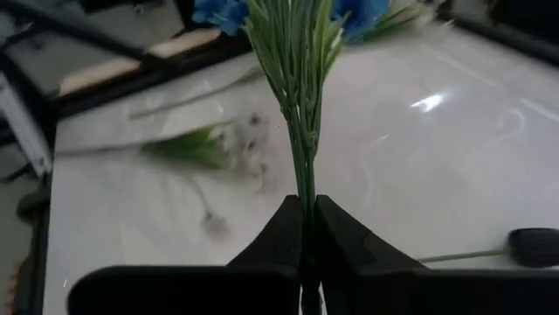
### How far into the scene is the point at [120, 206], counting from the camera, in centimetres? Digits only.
35.4

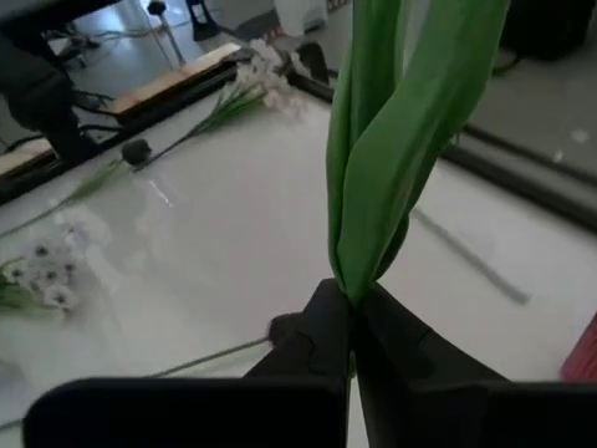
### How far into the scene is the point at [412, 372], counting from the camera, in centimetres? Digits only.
6.0

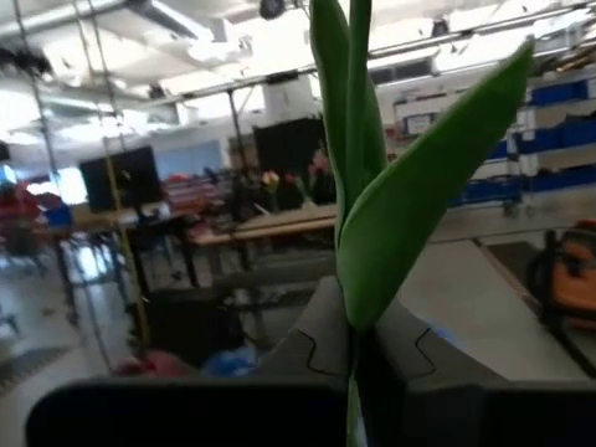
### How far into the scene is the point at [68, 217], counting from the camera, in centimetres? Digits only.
369.0

